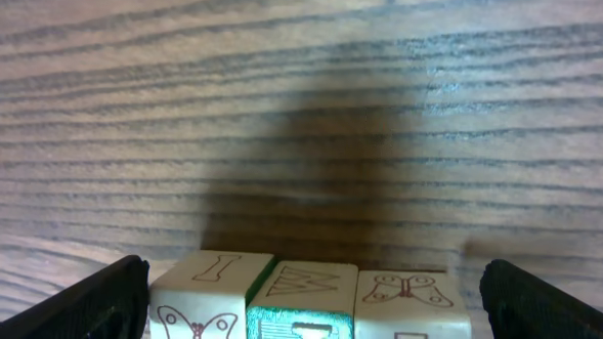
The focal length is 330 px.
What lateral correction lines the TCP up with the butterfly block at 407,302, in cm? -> 2.2 centimeters to the right, roughly.
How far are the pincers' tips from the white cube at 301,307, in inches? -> It's 0.5 inches.
